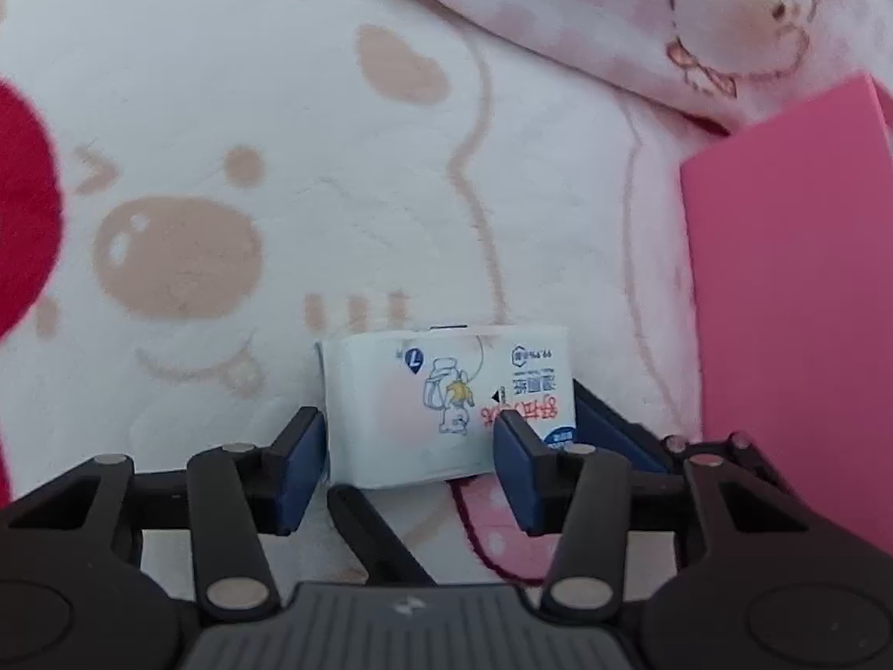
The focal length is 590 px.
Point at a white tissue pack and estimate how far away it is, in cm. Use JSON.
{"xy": [415, 403], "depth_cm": 15.3}
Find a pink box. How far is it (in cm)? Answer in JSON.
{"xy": [816, 211], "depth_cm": 18.2}
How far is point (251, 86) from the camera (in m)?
0.170
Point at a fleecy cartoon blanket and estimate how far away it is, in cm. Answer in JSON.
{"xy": [78, 204], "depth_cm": 14.3}
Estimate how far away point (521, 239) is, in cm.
20.2
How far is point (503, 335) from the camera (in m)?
0.163
